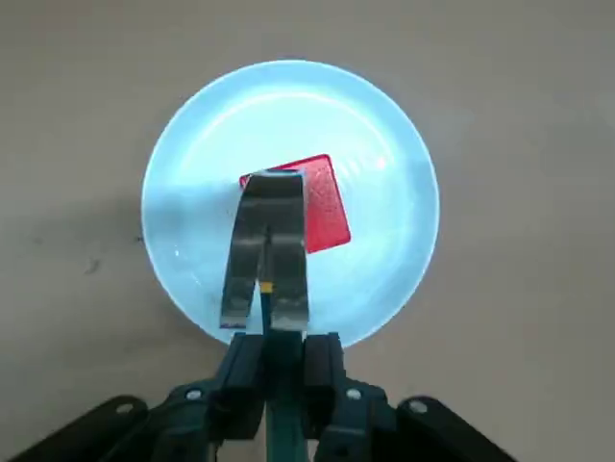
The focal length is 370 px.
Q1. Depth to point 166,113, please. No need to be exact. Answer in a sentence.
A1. I'd say 24 cm.

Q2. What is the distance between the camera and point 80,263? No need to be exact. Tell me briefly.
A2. Around 24 cm.

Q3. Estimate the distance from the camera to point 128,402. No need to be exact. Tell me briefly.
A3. Close to 10 cm.

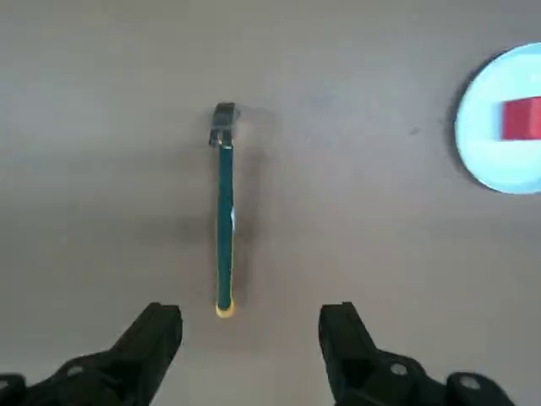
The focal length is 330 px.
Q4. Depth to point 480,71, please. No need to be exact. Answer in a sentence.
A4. I'd say 41 cm.

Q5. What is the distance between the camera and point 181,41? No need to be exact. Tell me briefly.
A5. Around 40 cm.

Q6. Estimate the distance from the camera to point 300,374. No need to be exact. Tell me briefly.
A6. Close to 49 cm.

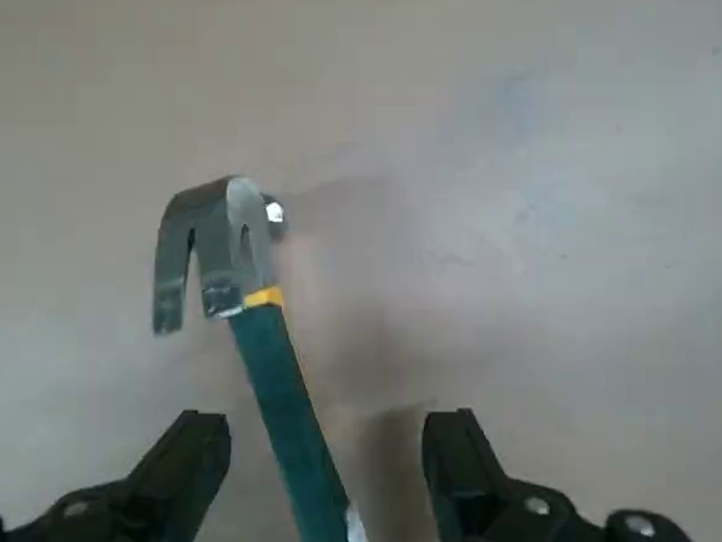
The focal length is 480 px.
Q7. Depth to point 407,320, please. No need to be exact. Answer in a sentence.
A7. I'd say 21 cm.

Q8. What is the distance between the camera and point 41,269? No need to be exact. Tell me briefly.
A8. Around 22 cm.

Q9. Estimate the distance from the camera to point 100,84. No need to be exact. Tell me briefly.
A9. Close to 23 cm.

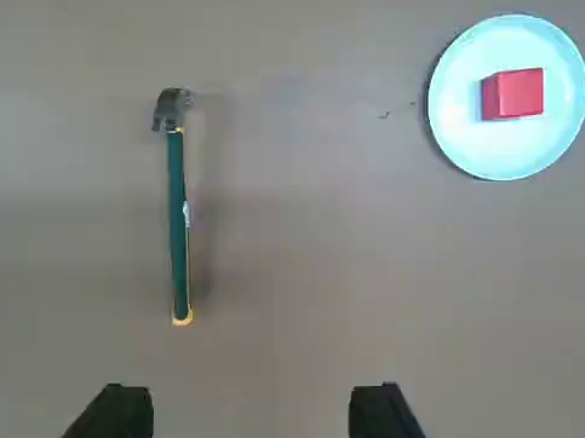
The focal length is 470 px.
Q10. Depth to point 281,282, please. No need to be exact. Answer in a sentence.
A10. I'd say 60 cm.

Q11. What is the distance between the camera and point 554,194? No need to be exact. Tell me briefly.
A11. Around 59 cm.

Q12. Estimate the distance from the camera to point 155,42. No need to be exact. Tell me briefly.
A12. Close to 56 cm.

